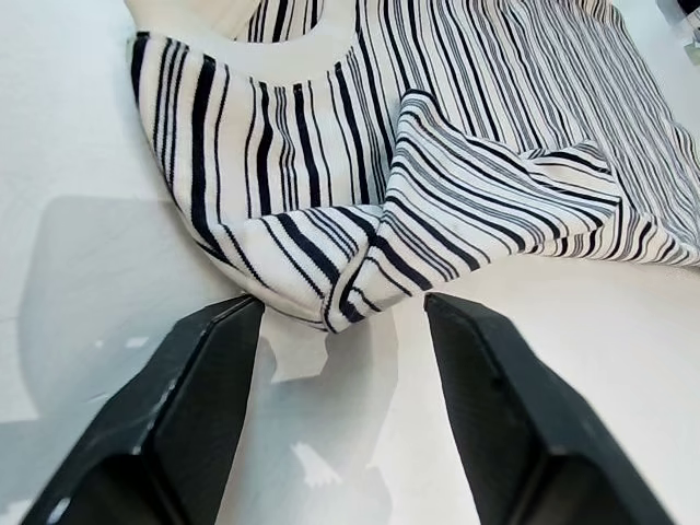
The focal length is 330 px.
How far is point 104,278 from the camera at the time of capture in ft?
0.291

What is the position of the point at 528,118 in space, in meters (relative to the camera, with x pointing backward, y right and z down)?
(-0.199, 0.108, -0.098)

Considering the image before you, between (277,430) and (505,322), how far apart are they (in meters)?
0.068

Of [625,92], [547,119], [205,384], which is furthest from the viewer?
[625,92]

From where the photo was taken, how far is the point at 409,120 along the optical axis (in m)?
0.142

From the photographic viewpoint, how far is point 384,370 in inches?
4.43

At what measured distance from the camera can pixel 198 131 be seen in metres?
0.105

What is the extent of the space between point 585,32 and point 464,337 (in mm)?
378

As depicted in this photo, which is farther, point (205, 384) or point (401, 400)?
point (401, 400)

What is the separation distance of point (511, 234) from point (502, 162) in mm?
49

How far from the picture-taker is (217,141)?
0.350 feet

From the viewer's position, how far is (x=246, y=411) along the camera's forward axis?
9.4cm

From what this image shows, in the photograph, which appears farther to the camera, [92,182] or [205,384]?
[92,182]

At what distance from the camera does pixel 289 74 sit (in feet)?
0.432

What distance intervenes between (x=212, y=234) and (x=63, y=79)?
0.219 feet

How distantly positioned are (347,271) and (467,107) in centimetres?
13.3

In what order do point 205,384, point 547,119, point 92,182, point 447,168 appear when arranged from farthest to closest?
point 547,119
point 447,168
point 92,182
point 205,384

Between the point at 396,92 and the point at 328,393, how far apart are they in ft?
0.443

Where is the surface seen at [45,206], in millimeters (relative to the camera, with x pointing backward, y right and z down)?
(-89, -81, -20)

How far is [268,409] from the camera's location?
0.096 meters

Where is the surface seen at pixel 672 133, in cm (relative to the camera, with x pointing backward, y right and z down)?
(-30.1, 29.9, -13.7)

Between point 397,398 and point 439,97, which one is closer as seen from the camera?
point 397,398

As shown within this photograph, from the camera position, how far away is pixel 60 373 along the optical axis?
0.079m
